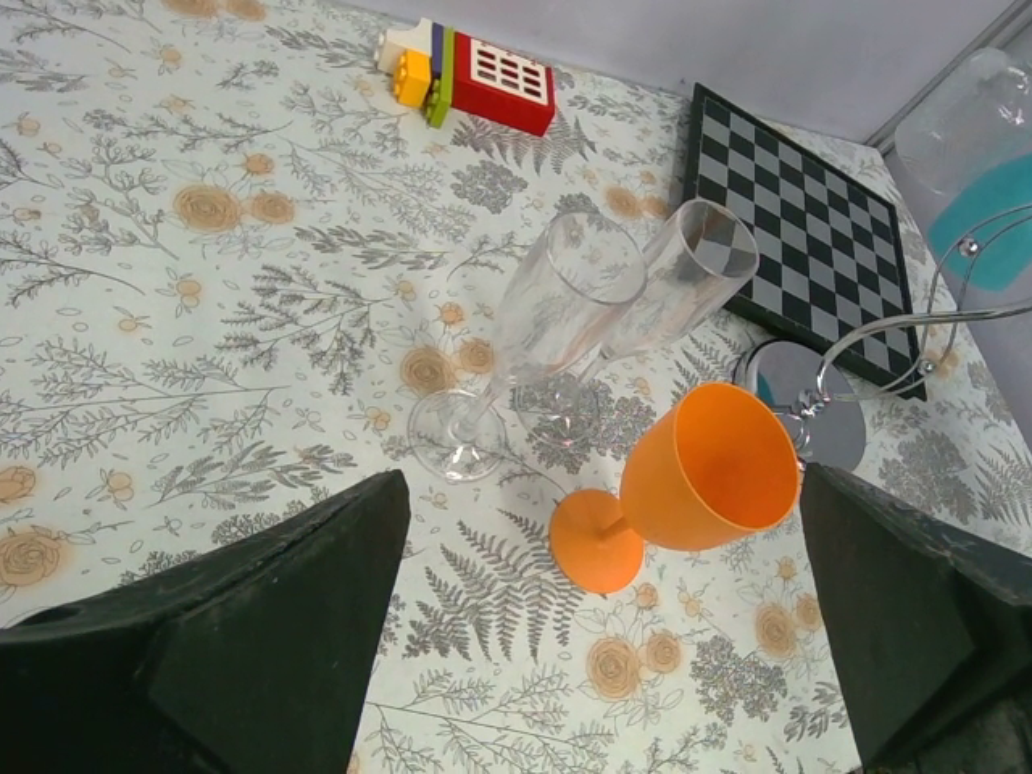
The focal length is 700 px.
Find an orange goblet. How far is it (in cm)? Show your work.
Position in the image: (719, 420)
Endpoints: (633, 451), (715, 547)
Size in the image = √((715 − 633)² + (547 − 451)²) = 126 px
Real size ≈ 6.8 cm
Distance from the camera = focal length × real size ÷ size in the image = 700 × 6.8 ÷ 126 = 37.8 cm
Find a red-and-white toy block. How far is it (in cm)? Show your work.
Position in the image: (505, 84)
Endpoints: (455, 69), (556, 103)
Size in the image = √((556 − 455)² + (103 − 69)²) = 107 px
Real size ≈ 9.3 cm
Distance from the camera = focal length × real size ÷ size in the image = 700 × 9.3 ÷ 107 = 60.8 cm
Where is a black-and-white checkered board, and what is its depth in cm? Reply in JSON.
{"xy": [828, 282], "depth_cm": 74.0}
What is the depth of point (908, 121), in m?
0.488
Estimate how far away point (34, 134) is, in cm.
42.9
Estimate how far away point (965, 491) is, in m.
0.733
